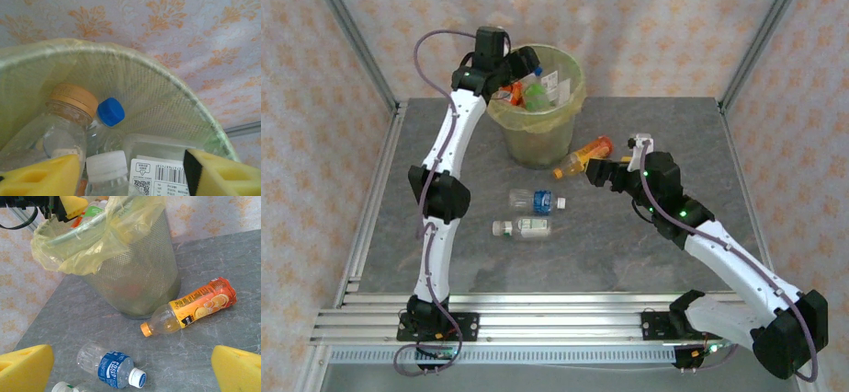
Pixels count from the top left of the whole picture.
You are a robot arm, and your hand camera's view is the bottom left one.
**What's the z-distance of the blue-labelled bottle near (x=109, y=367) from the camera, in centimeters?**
30.9 cm

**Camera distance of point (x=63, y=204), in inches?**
12.6 in

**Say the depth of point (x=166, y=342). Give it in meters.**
0.356 m

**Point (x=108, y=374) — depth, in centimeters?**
30.9 cm

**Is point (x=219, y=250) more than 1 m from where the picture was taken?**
no

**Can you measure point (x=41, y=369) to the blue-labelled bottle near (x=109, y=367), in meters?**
0.250 m

